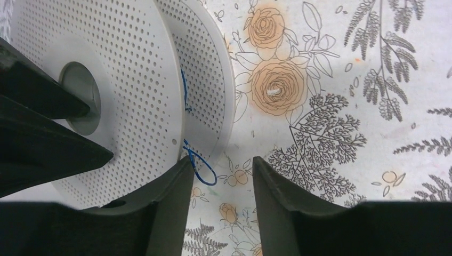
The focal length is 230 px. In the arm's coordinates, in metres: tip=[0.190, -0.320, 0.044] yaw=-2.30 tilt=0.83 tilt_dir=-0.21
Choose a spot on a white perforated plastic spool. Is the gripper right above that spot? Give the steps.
White perforated plastic spool: pixel (109, 34)
Spot straight below the gripper: (247, 146)
Gap right in the image ≈ -0.063 m
Gap up in the image ≈ 0.078 m
Image right, in the arm's axes = (cos(yaw), sin(yaw)) = (cos(-2.30), sin(-2.30)) = (-0.666, -0.746)
Image up, in the arm's axes = (-sin(yaw), cos(yaw)) = (0.746, -0.666)
Move = gap right × image right + gap up × image up = -0.063 × (-0.666, -0.746) + 0.078 × (0.746, -0.666) = (0.100, -0.005) m
Target = tip + move = (0.190, -0.320) + (0.100, -0.005) = (0.290, -0.325) m
Length of the move = √(0.100² + (-0.005)²) = 0.100 m
Lined up (within 0.02 m)? 0.100 ≥ 0.02, so no
